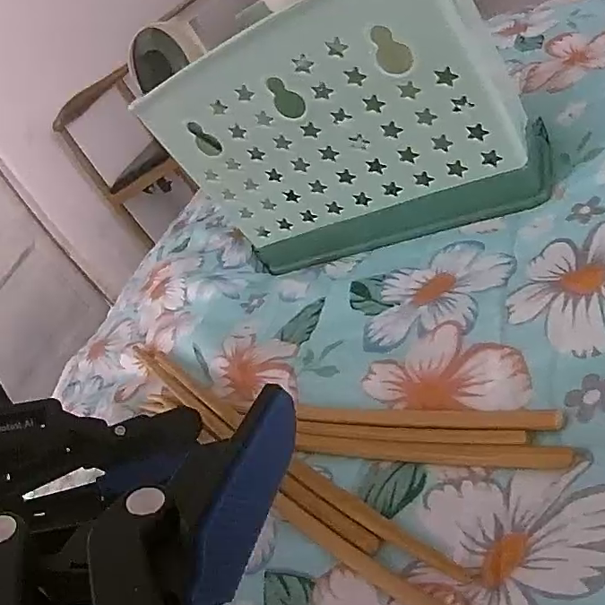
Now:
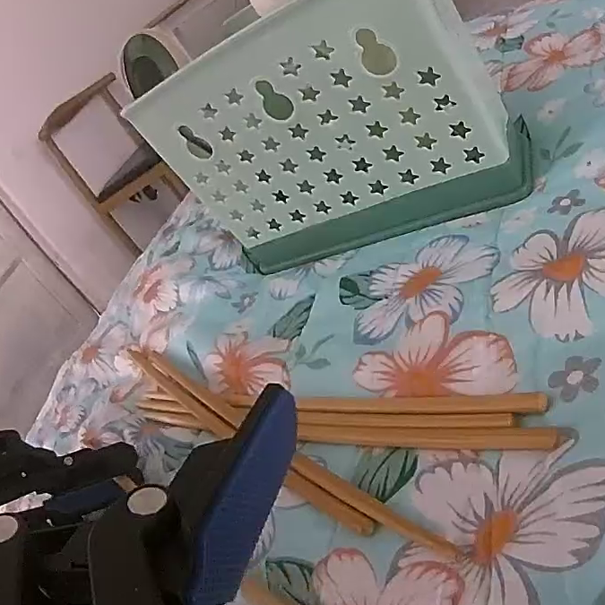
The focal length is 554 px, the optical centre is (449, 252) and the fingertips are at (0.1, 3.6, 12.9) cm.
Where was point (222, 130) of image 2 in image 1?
[232, 127]
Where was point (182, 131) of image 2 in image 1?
[191, 127]
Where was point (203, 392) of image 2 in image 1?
[208, 394]
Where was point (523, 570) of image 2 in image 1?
[532, 596]
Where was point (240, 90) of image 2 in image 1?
[251, 86]
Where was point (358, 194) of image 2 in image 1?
[372, 196]
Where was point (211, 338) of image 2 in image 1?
[218, 339]
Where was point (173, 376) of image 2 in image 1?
[178, 377]
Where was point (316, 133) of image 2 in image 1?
[329, 133]
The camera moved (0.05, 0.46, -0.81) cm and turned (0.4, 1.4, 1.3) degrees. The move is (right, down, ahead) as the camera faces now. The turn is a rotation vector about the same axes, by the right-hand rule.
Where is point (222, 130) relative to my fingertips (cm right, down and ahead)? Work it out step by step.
Same point in image 1: (232, 127)
Lens distortion: too large to triangulate
Estimated depth: about 26.9 cm
Right of the camera: about -11.9 cm
Down from the camera: about -6.4 cm
From the fingertips = (right, down, depth) - fingertips = (-11.9, -6.4, 26.9) - (0.1, 3.6, 12.9) = (-12.0, -10.0, 14.0) cm
If I closed now, would that point be between the fingertips? no
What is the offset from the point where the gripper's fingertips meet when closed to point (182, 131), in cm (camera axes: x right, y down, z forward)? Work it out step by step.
Same point in image 1: (191, 127)
Lens distortion: too large to triangulate
Estimated depth: about 27.1 cm
Right of the camera: about -14.5 cm
Down from the camera: about -6.6 cm
From the fingertips = (right, down, depth) - fingertips = (-14.5, -6.6, 27.1) - (0.1, 3.6, 12.9) = (-14.6, -10.2, 14.2) cm
If I closed now, would that point be between the fingertips? no
